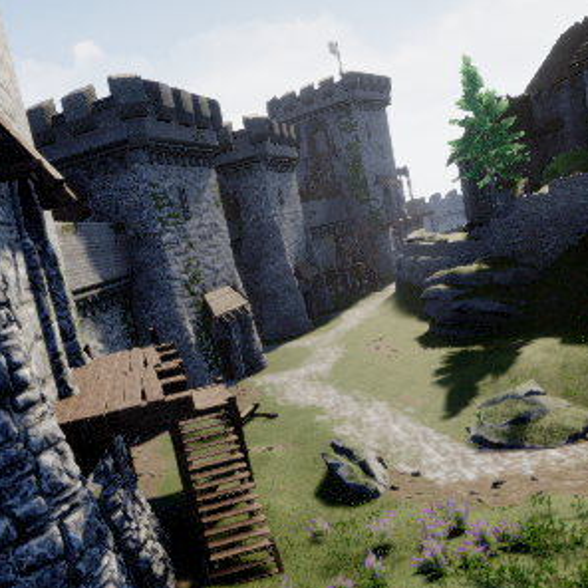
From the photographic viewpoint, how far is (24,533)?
7.16m

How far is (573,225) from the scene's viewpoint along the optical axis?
3528 centimetres

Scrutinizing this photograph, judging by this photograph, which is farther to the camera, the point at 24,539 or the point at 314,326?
the point at 314,326

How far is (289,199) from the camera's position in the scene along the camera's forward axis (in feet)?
185

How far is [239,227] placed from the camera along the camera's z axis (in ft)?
169

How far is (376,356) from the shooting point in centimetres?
3824

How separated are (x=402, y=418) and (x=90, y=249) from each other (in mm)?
14727

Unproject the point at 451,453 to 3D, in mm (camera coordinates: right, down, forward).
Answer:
(5168, 5427, 21684)

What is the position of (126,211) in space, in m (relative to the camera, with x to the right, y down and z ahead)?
(-8.76, -4.17, 32.32)

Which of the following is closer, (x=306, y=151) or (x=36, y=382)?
(x=36, y=382)

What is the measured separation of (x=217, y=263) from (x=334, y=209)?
115ft

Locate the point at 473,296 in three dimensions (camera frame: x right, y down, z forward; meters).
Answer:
(10.17, 0.33, 38.52)

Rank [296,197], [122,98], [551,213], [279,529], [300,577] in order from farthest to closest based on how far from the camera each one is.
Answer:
[296,197] > [551,213] > [122,98] > [279,529] > [300,577]

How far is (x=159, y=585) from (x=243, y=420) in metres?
15.0

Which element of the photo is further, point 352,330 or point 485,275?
point 352,330

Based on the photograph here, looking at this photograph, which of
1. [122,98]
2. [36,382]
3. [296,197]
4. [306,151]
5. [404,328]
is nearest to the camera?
[36,382]

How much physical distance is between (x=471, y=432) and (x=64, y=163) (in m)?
23.6

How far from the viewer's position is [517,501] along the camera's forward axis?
1757 cm

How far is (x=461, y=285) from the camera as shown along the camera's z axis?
132ft

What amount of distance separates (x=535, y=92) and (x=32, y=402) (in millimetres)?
47494

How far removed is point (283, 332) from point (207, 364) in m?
16.6

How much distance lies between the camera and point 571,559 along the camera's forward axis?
13.0 metres

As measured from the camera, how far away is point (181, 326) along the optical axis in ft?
106
